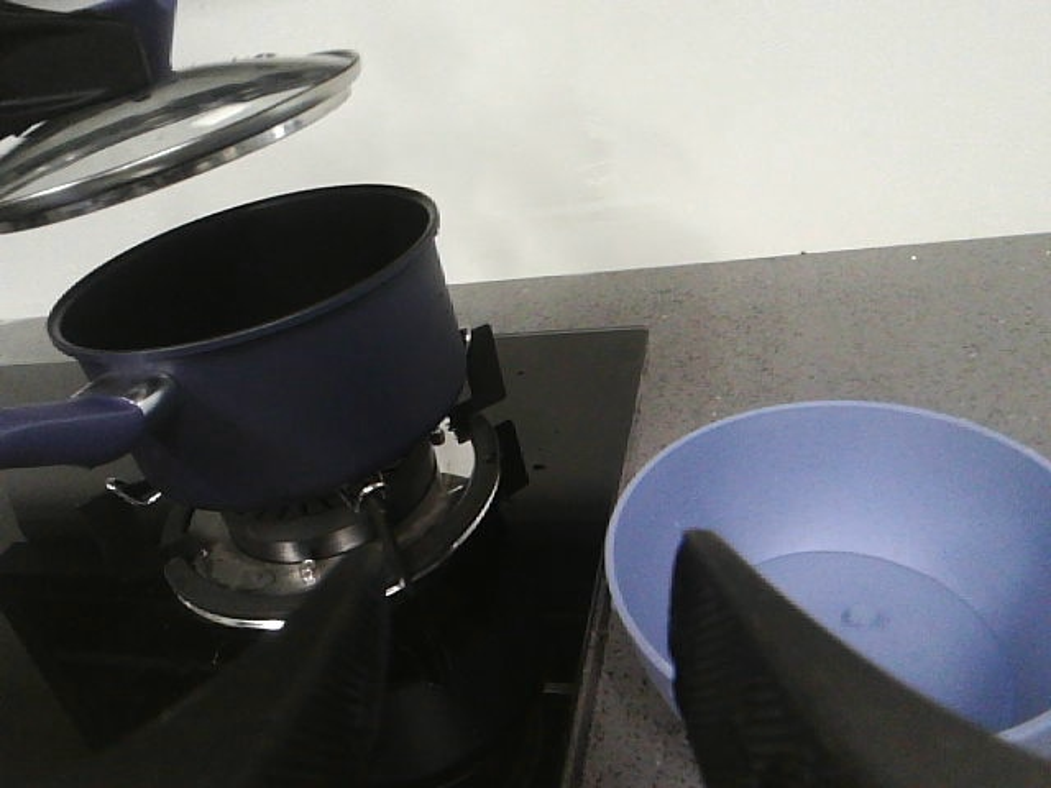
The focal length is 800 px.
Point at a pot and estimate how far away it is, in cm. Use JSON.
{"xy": [268, 352], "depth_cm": 29.6}
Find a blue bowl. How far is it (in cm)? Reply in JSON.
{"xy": [899, 521], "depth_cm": 31.4}
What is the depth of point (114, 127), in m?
0.271
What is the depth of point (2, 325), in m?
0.761
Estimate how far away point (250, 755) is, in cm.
6.6
